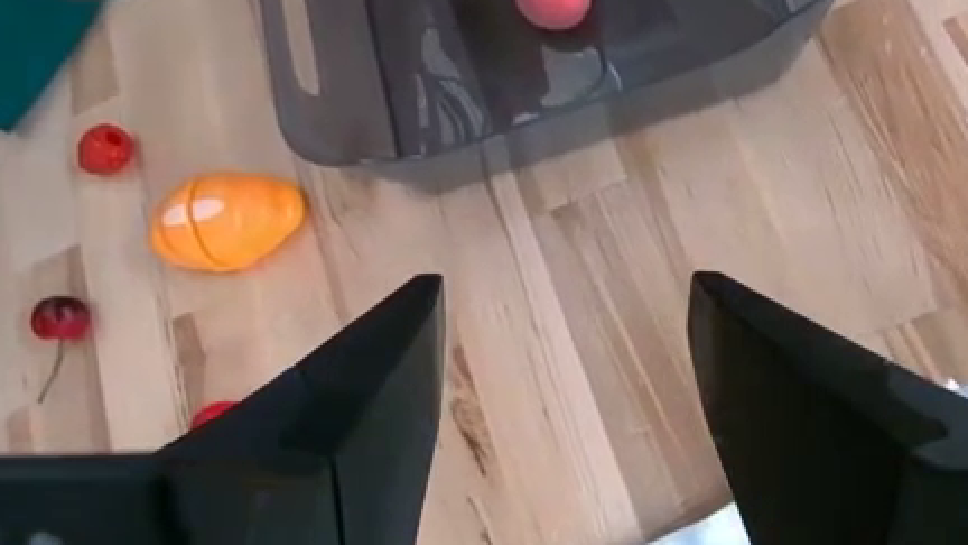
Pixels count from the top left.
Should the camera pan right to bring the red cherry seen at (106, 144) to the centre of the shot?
No
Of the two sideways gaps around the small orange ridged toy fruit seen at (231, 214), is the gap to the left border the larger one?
No
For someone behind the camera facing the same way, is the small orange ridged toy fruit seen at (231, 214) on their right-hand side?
No
